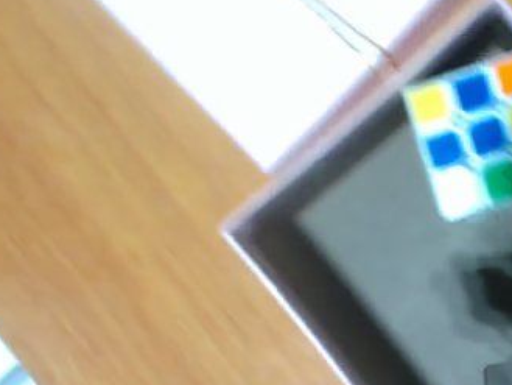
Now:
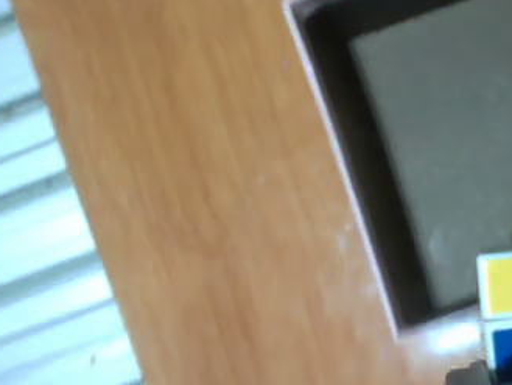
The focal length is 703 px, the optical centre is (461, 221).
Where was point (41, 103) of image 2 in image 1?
[23, 373]
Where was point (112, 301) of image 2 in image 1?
out of view
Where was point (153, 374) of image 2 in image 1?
out of view
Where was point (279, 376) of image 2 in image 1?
out of view
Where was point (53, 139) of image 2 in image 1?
out of view
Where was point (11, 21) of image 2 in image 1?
out of view
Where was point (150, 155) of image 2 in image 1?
out of view
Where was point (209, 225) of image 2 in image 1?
out of view
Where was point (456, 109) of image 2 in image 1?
[421, 243]
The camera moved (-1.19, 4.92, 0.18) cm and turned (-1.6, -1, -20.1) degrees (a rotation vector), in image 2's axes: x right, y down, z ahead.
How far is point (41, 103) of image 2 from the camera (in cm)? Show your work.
Same point in image 1: (23, 373)
Lens distortion: small
Corrected for the turn = (23, 373) rotated by (1.6, 1, 20.1) degrees = (19, 196)
Parallax in y = 196 - 103 = 93 px
Pixels from centre = 196 - 221 = -25 px
Depth = (focal length * move down - pixels from centre * move ahead) / parallax = (703 * 4.92 - (-25) * 0.18) / 93 = (3458.76 - (-4.5)) / 93 = 3463.26 / 93 = 37.2 cm
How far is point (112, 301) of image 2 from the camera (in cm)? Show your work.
Same point in image 1: out of view, so can't triangulate
Estimated depth ≈ 36.2 cm
